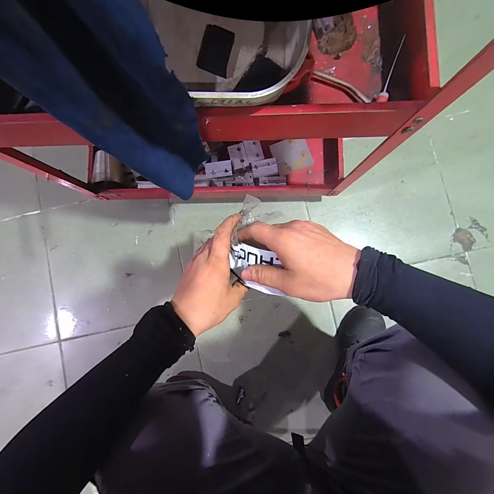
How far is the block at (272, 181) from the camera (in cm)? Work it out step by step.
Edge pixels: (258, 181), (286, 180)
Physical size ≈ 7.5 cm
Size in pixels = sqrt((286 - 258)^2 + (181 - 180)^2) = 28 px
Focal length ≈ 230 px
Distance = focal length * physical size / size in pixels = 230 * 7.5 / 28 = 61.6 cm
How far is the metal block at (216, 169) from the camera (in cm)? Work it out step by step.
Edge pixels: (204, 171), (232, 167)
Physical size ≈ 7.4 cm
Size in pixels = sqrt((232 - 204)^2 + (171 - 167)^2) = 28 px
Distance = focal length * physical size / size in pixels = 230 * 7.4 / 28 = 60.8 cm
